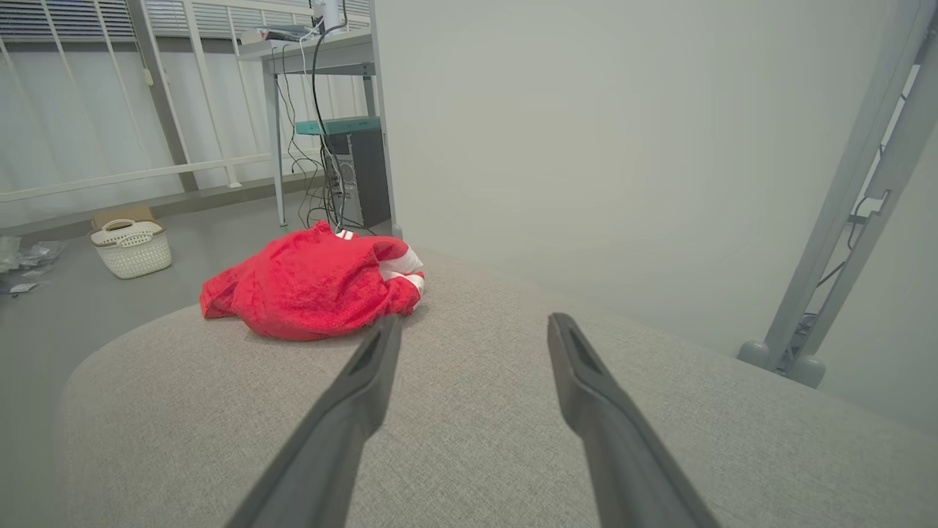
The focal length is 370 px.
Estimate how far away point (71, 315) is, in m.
1.12
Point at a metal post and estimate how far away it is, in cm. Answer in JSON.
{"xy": [148, 48], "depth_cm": 166.2}
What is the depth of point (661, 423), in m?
0.26
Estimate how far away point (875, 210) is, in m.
0.43
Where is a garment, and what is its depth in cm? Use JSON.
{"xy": [327, 281], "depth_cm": 34.3}
